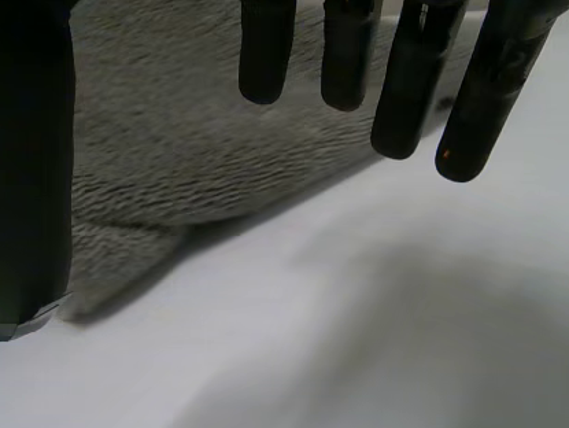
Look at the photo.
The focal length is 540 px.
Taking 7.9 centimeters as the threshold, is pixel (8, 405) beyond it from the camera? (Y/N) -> Y
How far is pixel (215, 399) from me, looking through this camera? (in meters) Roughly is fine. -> about 0.16 meters
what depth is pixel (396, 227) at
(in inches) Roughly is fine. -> about 9 inches
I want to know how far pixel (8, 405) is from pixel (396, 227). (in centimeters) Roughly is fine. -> about 16 centimeters
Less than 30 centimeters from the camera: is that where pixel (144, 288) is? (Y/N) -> Y
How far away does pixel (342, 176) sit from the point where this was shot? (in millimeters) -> about 287 millimeters
